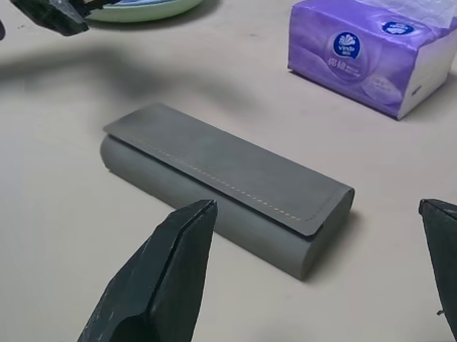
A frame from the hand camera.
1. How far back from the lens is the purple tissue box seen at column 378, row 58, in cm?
Roughly 30.2 cm.
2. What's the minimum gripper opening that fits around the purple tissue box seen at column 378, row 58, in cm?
Maybe 7.6 cm.
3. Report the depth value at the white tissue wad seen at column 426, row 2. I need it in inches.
Approximately 12.2 in.
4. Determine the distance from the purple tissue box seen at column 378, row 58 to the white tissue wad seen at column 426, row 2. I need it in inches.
Approximately 2.4 in.
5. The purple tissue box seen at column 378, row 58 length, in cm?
around 14.2 cm
